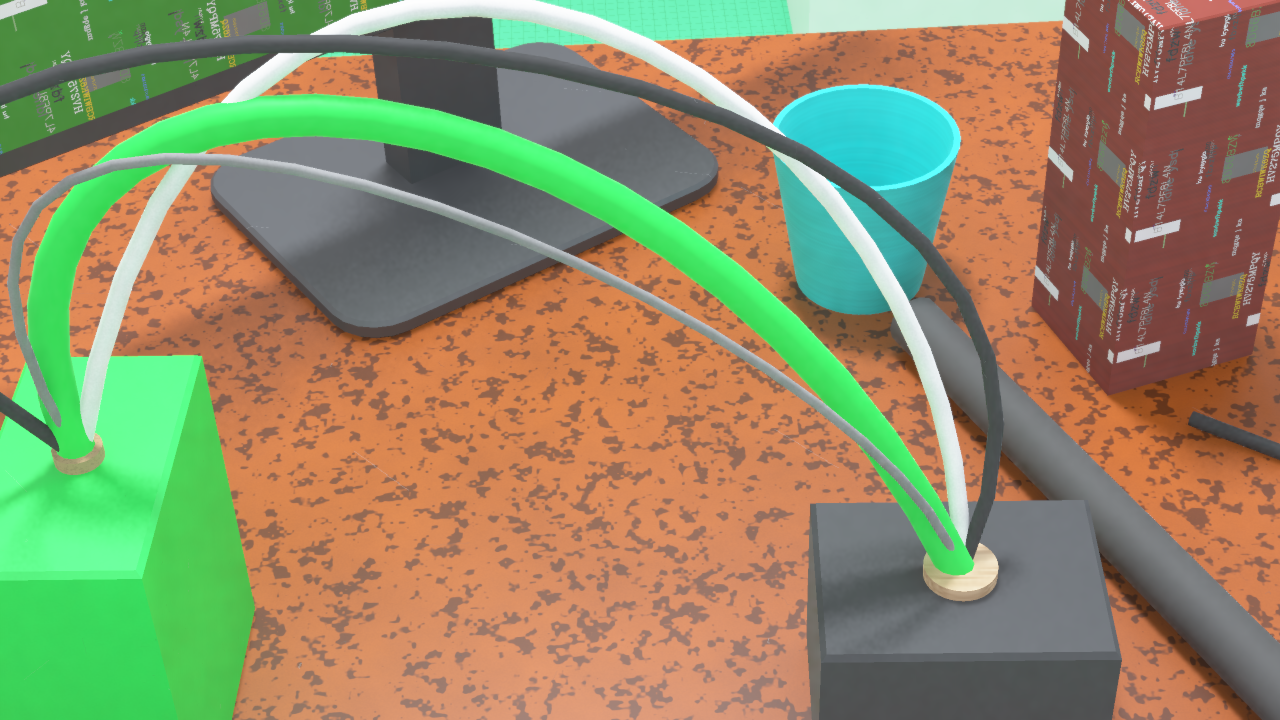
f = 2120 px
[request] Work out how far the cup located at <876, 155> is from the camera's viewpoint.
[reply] 39.7 inches
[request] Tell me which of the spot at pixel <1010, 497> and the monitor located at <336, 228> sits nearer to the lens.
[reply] the spot at pixel <1010, 497>
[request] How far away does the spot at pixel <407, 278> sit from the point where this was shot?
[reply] 39.6 inches
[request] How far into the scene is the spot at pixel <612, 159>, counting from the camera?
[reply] 42.4 inches
